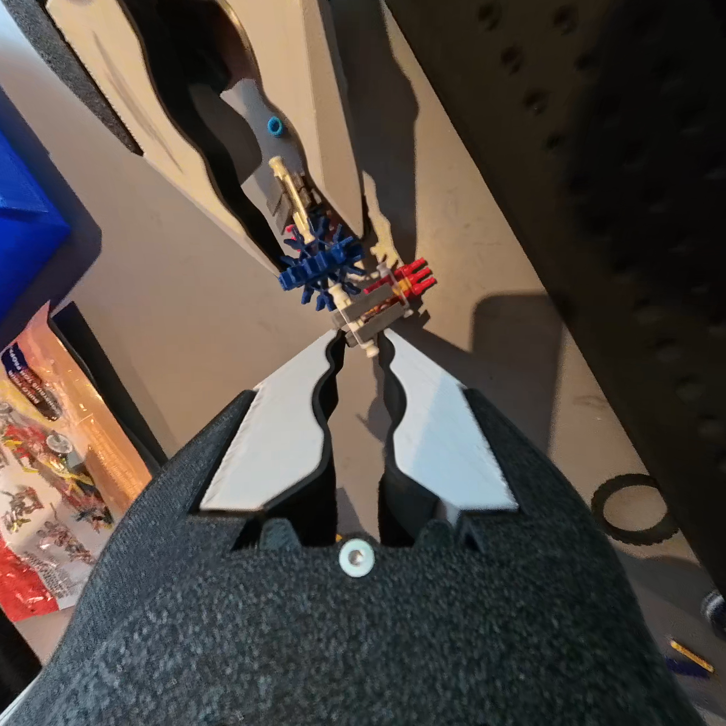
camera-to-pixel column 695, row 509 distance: 164 millimeters.
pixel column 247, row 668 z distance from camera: 40 millimeters.
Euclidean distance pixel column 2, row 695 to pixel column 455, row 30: 1614 millimeters.
